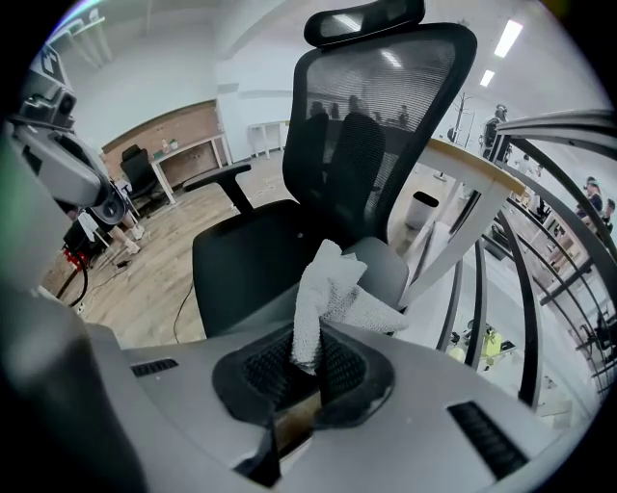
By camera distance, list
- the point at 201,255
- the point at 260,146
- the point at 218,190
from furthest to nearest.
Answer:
the point at 260,146
the point at 218,190
the point at 201,255

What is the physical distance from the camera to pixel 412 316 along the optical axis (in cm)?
59.0

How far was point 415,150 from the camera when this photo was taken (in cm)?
19.1

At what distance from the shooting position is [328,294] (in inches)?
4.42

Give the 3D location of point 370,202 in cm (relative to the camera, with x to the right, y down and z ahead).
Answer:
(13.1, -10.3, 30.0)

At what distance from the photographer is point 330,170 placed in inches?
14.05

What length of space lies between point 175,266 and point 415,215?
2012 mm

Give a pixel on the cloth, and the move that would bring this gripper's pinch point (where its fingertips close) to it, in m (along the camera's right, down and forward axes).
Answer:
[333,290], offset (0.025, -0.019, 0.009)

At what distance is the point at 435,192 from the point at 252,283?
2.64m

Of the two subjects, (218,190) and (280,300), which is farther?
(218,190)

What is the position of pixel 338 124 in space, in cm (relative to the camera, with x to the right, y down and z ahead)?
(6.7, -30.1, 28.5)

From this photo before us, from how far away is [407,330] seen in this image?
1.802 ft

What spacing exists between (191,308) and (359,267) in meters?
1.03

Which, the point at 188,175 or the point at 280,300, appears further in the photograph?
the point at 188,175

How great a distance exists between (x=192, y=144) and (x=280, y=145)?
224.3 centimetres

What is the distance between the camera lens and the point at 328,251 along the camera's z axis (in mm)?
149

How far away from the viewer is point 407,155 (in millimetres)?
205

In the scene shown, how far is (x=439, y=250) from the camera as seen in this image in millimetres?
855
